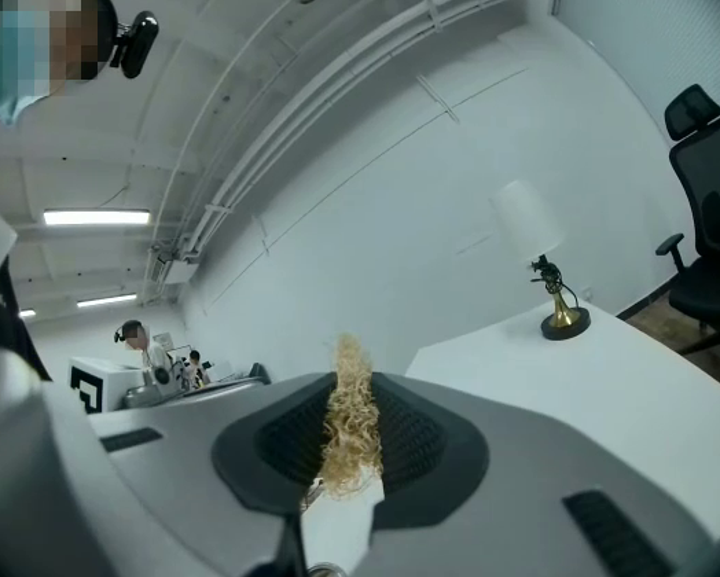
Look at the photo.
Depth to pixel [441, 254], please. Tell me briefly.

Looking through the camera, pixel [441, 254] is about 159.0 cm away.

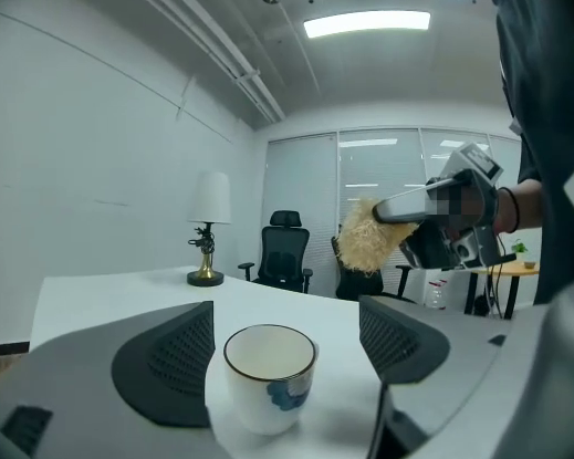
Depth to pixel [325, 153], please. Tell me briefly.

Looking through the camera, pixel [325, 153] is about 219.2 cm away.

